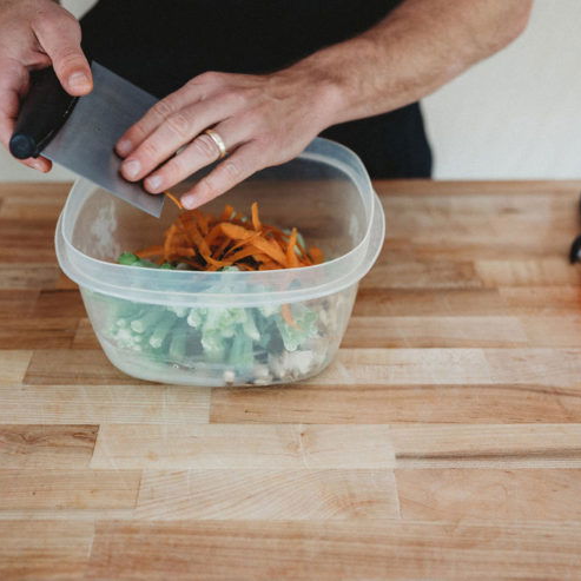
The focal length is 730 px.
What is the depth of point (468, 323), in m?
0.541
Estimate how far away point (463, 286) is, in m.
0.577
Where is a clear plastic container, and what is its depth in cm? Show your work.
Pixel: (228, 302)
Edge pixels: (86, 309), (381, 245)
Size in pixels = sqrt((381 - 86)^2 + (309 - 245)^2) = 302 px
Physical size ≈ 19.2 cm
Depth = focal length * physical size / size in pixels = 730 * 19.2 / 302 = 46.4 cm
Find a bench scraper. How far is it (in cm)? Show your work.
Pixel: (84, 130)
Edge pixels: (30, 90), (164, 196)
Size in pixels = sqrt((164 - 30)^2 + (196 - 90)^2) = 171 px
Physical size ≈ 10.2 cm
Depth = focal length * physical size / size in pixels = 730 * 10.2 / 171 = 43.5 cm
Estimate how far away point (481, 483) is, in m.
0.436
